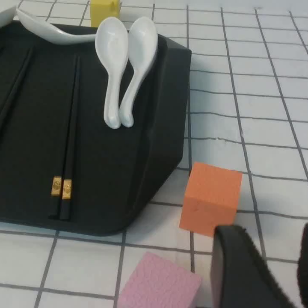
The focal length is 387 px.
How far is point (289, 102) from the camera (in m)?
0.417
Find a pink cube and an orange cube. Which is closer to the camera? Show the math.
Pink cube: pixel (159, 282), depth ≈ 23.3 cm
Orange cube: pixel (211, 197), depth ≈ 26.9 cm
Comparison: 23.3 < 26.9
Closer to the camera: pink cube
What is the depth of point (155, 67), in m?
0.449
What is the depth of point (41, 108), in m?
0.411
